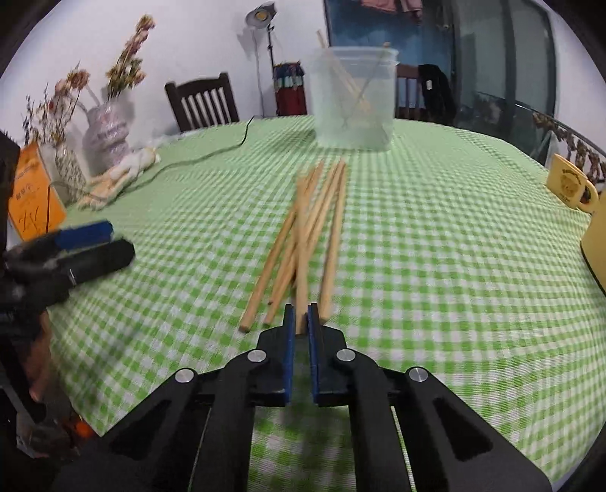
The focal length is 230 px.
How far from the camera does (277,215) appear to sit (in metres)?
0.220

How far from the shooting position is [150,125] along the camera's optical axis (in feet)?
2.405

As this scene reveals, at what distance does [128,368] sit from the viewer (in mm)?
110

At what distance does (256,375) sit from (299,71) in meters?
1.817

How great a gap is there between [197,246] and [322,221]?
0.379 ft

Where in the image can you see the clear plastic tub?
(354,98)

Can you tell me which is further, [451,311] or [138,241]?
[138,241]

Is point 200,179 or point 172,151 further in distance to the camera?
point 172,151

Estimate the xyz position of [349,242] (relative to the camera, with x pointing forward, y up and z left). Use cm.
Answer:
(18.3, 0.7, -3.9)

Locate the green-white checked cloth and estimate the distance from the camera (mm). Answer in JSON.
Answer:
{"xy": [435, 265], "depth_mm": 154}

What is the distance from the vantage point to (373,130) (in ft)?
1.049

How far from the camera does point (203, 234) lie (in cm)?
21.1

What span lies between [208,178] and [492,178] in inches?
17.32

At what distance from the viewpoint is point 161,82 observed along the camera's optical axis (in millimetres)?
701

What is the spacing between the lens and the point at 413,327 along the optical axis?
121mm

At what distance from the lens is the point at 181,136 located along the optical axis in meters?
0.630

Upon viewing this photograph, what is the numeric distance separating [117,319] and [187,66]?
127.4 centimetres

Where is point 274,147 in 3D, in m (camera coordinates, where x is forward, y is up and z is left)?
(0.393, 0.188, 0.048)

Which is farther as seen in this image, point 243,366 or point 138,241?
point 138,241
